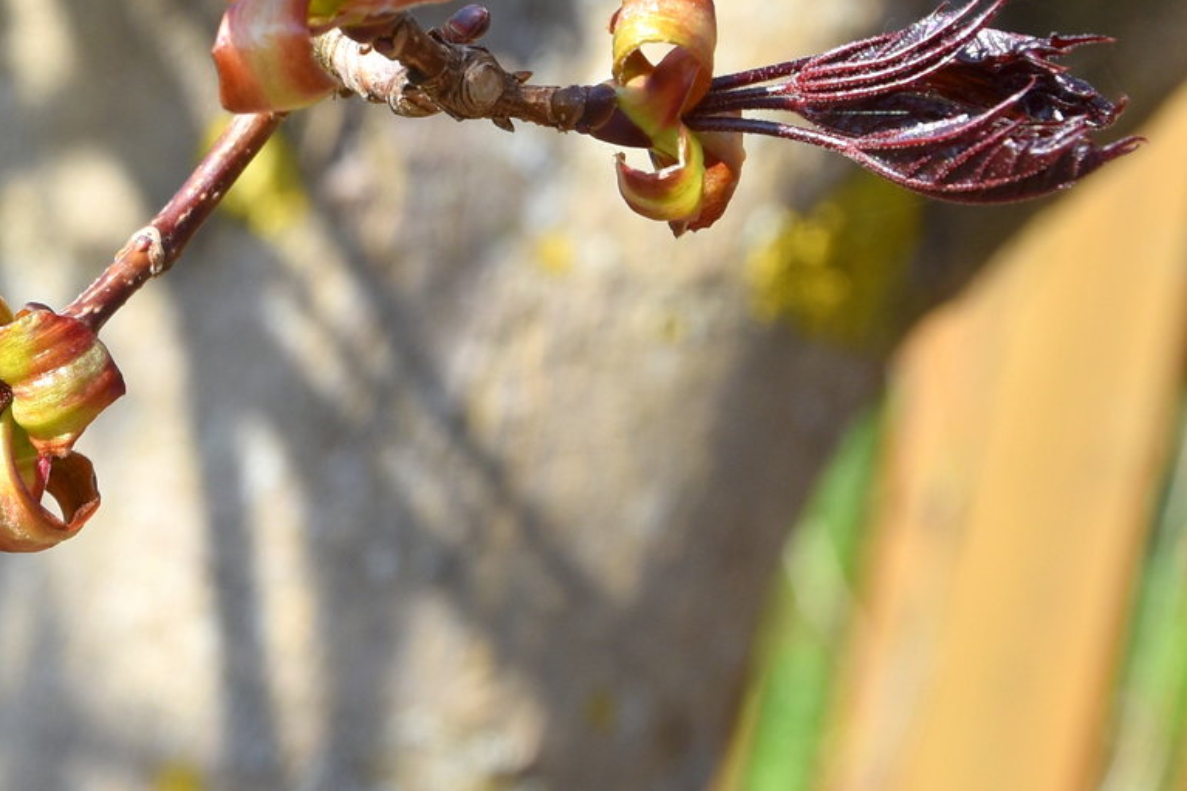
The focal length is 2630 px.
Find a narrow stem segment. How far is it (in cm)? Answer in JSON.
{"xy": [175, 220], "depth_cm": 21.3}
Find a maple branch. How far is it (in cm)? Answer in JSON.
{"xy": [452, 79], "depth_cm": 20.6}
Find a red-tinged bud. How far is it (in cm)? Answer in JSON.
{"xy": [33, 381], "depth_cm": 20.8}
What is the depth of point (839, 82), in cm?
22.1
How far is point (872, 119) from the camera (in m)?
0.22
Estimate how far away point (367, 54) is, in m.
0.21
